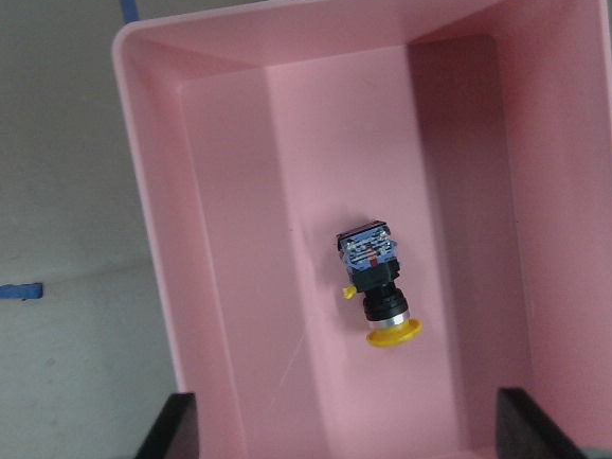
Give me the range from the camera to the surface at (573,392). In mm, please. About 324 mm
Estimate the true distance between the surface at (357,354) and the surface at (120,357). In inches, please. About 6.6 in
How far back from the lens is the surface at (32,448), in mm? About 353 mm
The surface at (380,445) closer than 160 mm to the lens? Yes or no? No
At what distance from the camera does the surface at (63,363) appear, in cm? About 34.7 cm
